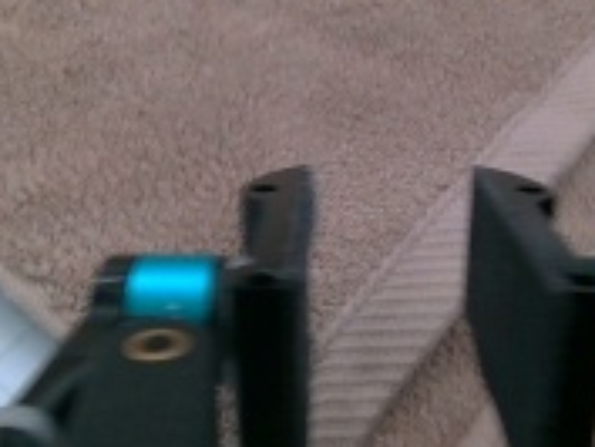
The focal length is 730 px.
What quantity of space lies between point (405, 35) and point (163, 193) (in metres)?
0.09

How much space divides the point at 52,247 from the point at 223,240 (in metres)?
0.04

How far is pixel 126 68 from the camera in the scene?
0.20m

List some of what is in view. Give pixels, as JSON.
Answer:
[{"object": "woven band", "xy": [549, 136]}]

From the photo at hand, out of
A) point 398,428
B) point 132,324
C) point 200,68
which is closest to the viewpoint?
point 132,324

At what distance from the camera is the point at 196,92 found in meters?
0.20

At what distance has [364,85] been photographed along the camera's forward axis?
0.20 meters

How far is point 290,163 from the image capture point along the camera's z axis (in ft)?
0.60

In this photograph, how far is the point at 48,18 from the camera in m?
0.21

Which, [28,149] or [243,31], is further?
[243,31]

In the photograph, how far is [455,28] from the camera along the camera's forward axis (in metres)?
0.22

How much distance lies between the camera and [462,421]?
148mm

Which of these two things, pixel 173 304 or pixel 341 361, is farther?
pixel 341 361

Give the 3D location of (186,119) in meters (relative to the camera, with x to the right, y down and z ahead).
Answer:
(-0.029, -0.027, 0.191)

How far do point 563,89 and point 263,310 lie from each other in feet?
0.53

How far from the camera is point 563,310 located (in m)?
0.07

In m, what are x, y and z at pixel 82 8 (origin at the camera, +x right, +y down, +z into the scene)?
(-0.063, -0.063, 0.212)

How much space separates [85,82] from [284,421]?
14.2 centimetres
